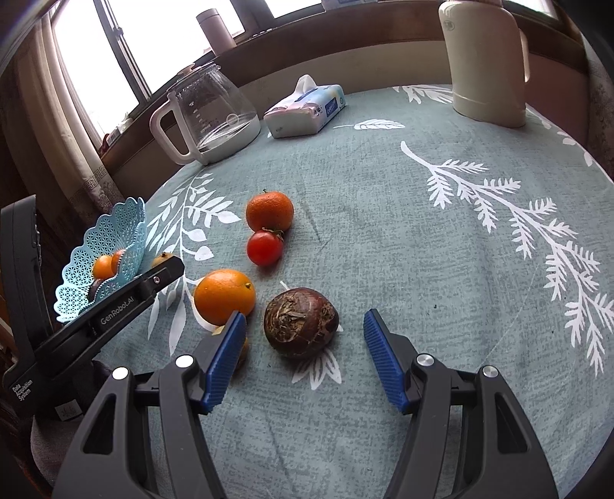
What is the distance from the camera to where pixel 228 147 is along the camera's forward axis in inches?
15.55

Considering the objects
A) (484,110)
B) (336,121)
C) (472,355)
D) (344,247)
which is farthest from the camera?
(336,121)

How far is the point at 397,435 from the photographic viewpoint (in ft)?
0.256

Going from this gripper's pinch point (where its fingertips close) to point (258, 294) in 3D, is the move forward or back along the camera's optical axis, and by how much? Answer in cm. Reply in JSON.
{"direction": "forward", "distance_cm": 3.5}

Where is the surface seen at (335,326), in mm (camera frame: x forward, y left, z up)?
(119, -16, -38)

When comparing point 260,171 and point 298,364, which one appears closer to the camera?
point 298,364

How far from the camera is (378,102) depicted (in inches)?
13.29

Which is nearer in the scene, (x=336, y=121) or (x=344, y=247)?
(x=344, y=247)

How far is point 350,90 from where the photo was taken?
0.461 m

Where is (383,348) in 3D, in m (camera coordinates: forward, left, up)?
(0.087, -0.032, -0.039)

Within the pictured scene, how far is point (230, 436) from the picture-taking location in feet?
0.324

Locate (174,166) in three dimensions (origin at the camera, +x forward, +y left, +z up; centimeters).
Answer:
(71.8, 47.1, 31.4)

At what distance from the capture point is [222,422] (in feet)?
0.347

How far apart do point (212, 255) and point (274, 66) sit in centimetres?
52.2

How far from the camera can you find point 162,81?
0.607 metres

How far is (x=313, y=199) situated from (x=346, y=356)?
0.142 m

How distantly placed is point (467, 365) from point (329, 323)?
0.249 feet

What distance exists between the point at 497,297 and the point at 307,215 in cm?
15.9

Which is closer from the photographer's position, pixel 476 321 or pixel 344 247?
pixel 476 321

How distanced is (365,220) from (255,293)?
0.096 meters

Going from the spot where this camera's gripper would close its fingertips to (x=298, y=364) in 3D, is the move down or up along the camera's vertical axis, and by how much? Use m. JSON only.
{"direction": "down", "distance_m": 0.025}

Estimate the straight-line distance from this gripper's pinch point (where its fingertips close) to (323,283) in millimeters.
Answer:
30

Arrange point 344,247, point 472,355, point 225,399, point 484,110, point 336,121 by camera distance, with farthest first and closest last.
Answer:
point 336,121, point 484,110, point 344,247, point 225,399, point 472,355

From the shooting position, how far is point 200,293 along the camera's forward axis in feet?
0.462

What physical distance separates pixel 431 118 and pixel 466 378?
311 mm

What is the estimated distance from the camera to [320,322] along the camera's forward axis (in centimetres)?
11.3

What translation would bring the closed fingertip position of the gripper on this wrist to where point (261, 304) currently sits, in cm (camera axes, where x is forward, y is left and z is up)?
(2.8, 3.1, 0.1)
